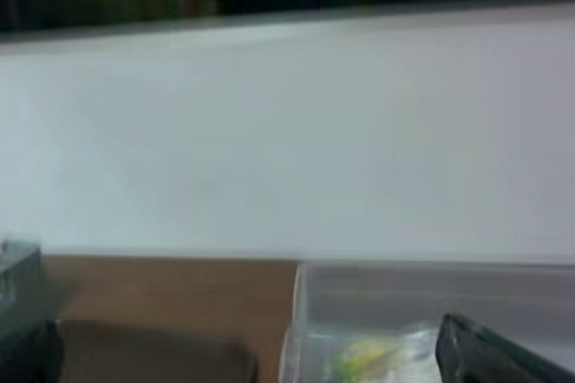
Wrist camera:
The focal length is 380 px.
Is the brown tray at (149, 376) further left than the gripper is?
yep
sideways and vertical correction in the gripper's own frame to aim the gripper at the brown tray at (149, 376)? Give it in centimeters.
It's 10.2 cm left and 26.5 cm down in the gripper's frame.
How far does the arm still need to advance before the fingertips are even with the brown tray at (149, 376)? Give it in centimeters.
The brown tray at (149, 376): 22.7 cm.
